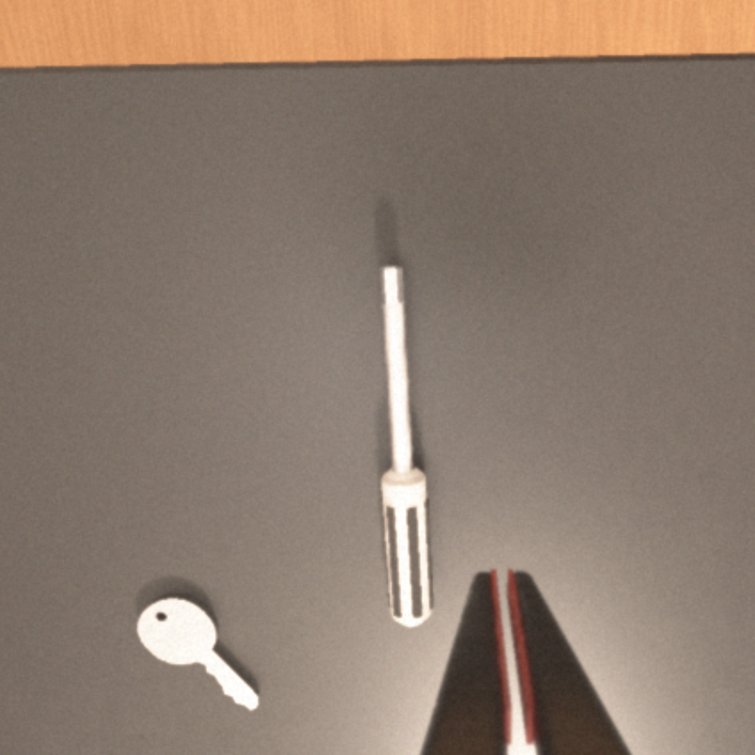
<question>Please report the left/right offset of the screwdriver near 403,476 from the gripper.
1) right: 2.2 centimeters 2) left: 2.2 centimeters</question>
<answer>2)</answer>
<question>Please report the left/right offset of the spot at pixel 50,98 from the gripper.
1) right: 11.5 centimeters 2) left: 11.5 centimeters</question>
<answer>2)</answer>
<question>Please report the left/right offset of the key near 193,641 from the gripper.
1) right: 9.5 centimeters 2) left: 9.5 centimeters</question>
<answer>2)</answer>
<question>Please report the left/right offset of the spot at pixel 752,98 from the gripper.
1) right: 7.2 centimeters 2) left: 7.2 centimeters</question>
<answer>1)</answer>
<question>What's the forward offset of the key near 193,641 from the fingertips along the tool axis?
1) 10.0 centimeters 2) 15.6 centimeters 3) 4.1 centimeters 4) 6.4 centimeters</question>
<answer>1)</answer>
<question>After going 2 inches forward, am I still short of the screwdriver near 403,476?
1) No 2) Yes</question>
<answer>2)</answer>
